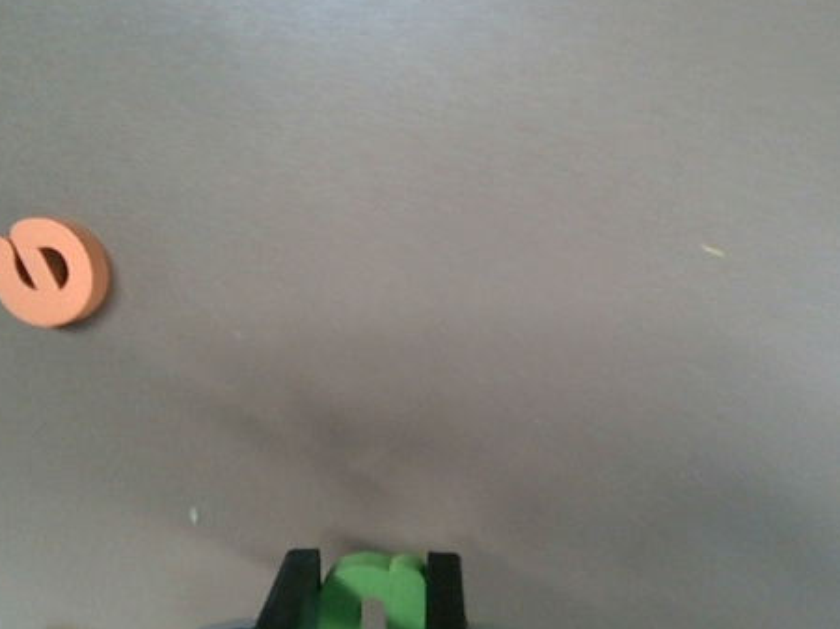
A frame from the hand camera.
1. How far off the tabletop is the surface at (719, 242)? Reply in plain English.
Its height is 0.0 centimetres.
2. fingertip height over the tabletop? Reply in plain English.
The drop is 1.9 centimetres.
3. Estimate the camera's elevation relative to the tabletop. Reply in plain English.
The camera is at 16.8 centimetres.
